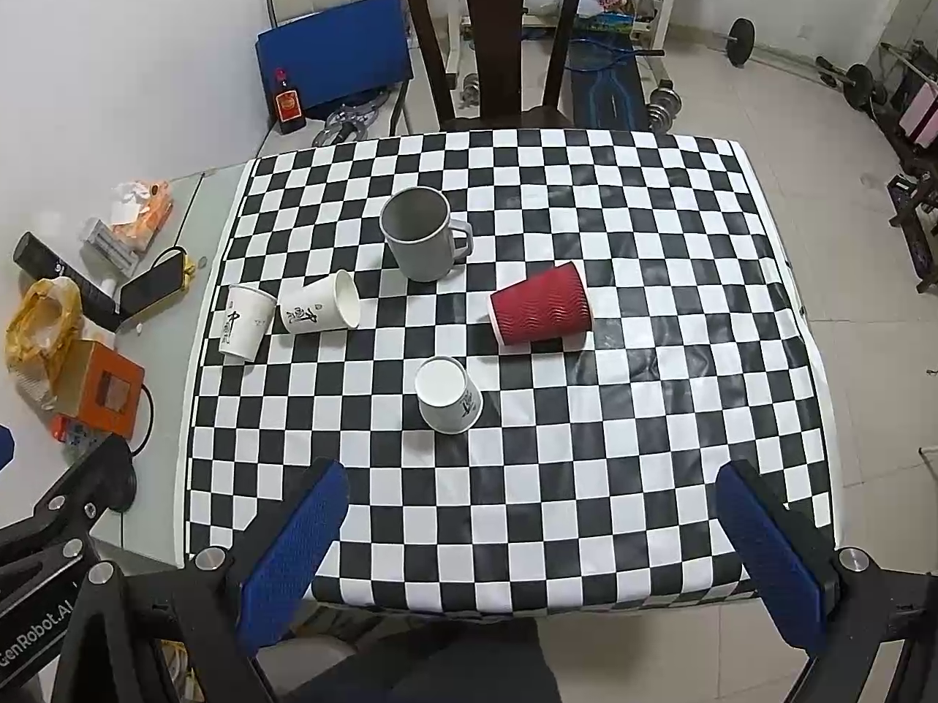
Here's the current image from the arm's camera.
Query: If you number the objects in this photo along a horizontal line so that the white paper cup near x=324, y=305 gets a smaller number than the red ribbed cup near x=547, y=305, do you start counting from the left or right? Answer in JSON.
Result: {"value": "left"}
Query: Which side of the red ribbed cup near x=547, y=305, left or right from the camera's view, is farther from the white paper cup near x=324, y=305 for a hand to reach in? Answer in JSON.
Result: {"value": "right"}
